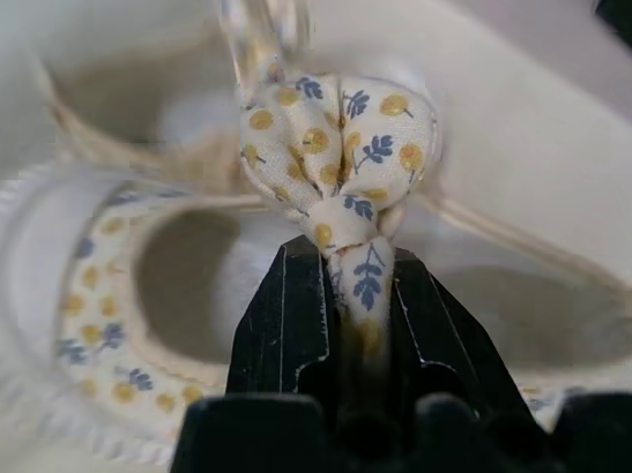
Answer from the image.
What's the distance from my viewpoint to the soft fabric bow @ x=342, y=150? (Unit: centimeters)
About 9.9 centimeters

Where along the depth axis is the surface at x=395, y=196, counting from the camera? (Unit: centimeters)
About 9.0 centimeters

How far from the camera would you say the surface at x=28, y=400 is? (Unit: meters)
About 0.137 meters

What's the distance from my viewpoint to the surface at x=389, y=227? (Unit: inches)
About 3.6 inches

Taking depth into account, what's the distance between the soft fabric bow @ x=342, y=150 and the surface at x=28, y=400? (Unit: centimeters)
About 12.2 centimeters

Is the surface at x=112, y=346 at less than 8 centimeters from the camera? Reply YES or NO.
NO

